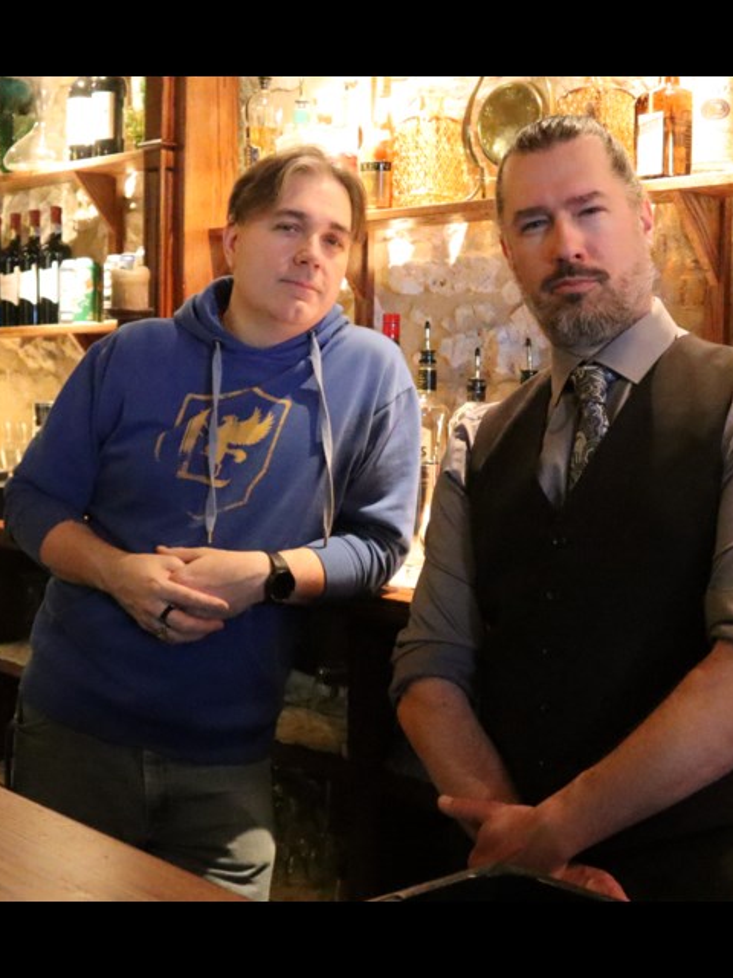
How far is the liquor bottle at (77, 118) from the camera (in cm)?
371.7
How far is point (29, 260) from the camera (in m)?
4.047
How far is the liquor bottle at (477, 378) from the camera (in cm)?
256.2
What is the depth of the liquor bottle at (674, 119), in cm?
232.6
